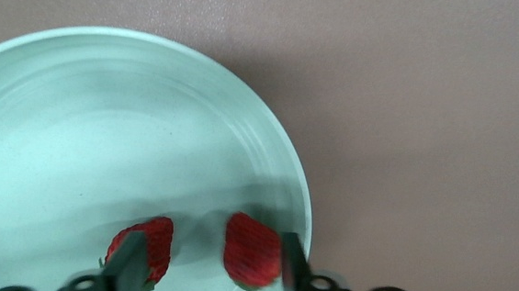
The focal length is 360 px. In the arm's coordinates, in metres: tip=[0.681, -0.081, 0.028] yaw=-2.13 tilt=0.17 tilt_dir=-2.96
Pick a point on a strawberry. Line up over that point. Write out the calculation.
Strawberry: pixel (252, 245)
Where the gripper would land: (209, 216)
Error right in the picture ≈ 0.020 m
Error up in the picture ≈ -0.005 m
Picture right, in the arm's axes = (cos(yaw), sin(yaw)) = (cos(-2.13), sin(-2.13)) = (-0.531, -0.848)
Picture up, in the arm's axes = (-sin(yaw), cos(yaw)) = (0.848, -0.531)
Move = error right × picture right + error up × picture up = 0.020 × (-0.531, -0.848) + (-0.005) × (0.848, -0.531) = (-0.015, -0.014) m
Target = tip + move = (0.681, -0.081) + (-0.015, -0.014) = (0.666, -0.095) m
Distance to move = √((-0.015)² + (-0.014)²) = 0.021 m
Lined up before the move (within 0.02 m)? 0.021 ≥ 0.02, so no
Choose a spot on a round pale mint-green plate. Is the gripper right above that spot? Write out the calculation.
Round pale mint-green plate: pixel (80, 133)
Where the gripper would land: (209, 216)
Error right in the picture ≈ -0.063 m
Error up in the picture ≈ 0.049 m
Picture right, in the arm's axes = (cos(yaw), sin(yaw)) = (cos(-2.13), sin(-2.13)) = (-0.531, -0.848)
Picture up, in the arm's axes = (-sin(yaw), cos(yaw)) = (0.848, -0.531)
Move = error right × picture right + error up × picture up = -0.063 × (-0.531, -0.848) + 0.049 × (0.848, -0.531) = (0.075, 0.027) m
Target = tip + move = (0.681, -0.081) + (0.075, 0.027) = (0.756, -0.054) m
Distance to move = √(0.075² + 0.027²) = 0.080 m
Lined up (within 0.02 m)? 0.080 ≥ 0.02, so no
